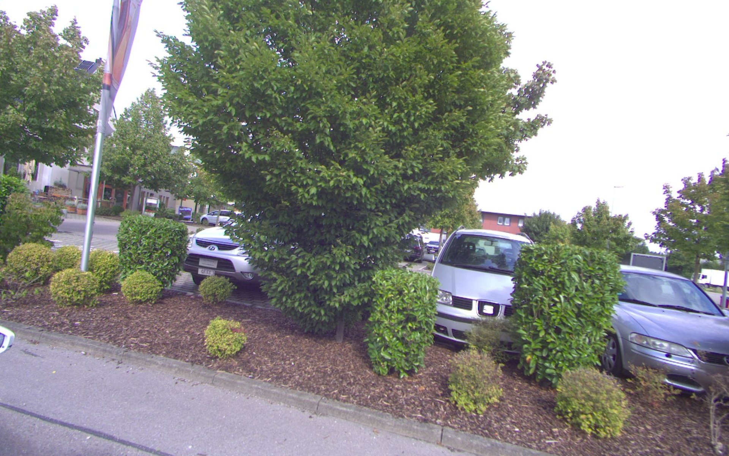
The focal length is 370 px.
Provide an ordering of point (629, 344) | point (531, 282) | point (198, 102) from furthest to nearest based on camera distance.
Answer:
point (629, 344)
point (531, 282)
point (198, 102)

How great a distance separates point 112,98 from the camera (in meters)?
5.90

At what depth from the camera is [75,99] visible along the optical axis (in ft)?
39.2

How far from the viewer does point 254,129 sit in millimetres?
2940

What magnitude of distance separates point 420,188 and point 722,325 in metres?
4.15

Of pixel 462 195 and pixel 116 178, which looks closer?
pixel 462 195

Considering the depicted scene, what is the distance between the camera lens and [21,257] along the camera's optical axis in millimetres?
5388

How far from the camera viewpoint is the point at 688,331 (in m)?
4.25

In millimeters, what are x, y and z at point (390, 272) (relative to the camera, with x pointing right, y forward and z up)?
(246, 3801, -333)

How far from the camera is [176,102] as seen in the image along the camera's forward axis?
10.0ft

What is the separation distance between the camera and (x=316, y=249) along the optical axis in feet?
13.2

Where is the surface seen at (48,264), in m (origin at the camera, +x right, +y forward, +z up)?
(-4.74, 5.59, -0.38)

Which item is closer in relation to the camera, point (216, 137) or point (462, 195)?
point (216, 137)

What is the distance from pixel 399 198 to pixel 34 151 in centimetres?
1466

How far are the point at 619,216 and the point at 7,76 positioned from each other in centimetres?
3855

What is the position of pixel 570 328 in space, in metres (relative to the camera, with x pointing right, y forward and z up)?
(1.96, 3.60, -0.83)

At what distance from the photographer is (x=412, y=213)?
3.66 metres

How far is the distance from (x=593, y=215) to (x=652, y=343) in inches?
1460

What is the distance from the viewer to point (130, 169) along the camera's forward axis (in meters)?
24.7

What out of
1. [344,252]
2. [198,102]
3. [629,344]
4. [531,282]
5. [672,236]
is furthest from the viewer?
[672,236]

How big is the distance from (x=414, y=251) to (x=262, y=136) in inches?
80.8

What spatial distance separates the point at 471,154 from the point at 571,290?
1597 mm

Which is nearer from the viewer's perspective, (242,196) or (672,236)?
(242,196)
